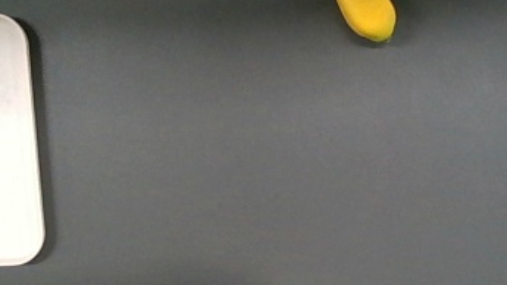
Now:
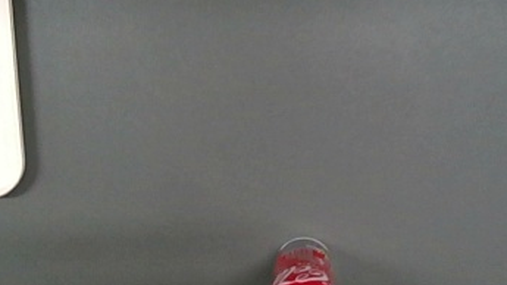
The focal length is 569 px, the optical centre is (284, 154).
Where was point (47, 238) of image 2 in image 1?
out of view
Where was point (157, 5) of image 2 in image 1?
[156, 96]
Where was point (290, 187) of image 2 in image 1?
[274, 246]
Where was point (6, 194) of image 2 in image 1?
[29, 262]
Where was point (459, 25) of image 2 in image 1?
[410, 104]
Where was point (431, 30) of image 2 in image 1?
[387, 109]
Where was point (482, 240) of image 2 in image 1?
out of view
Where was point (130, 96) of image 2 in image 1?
[134, 173]
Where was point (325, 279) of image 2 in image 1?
out of view
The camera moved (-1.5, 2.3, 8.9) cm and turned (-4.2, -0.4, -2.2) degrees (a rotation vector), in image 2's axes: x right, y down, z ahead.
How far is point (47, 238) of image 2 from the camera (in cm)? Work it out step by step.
Match in image 1: out of view, so can't triangulate
Estimated depth ≈ 53.2 cm
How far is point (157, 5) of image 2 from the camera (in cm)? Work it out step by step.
Match in image 1: (156, 96)
Lens distortion: small
With the camera's turn undone = (156, 96) rotated by (4.2, 0.4, 2.2) degrees = (162, 49)
Disparity in y = 49 - 5 = 44 px
Pixels from centre = 49 - 154 = -105 px
Depth = (focal length × move down - pixels from centre × move ahead) / disparity = (569 × 2.3 - (-105) × 8.9) / 44 = (1308.7 - (-934.5)) / 44 = 2243.2 / 44 = 51.0 cm
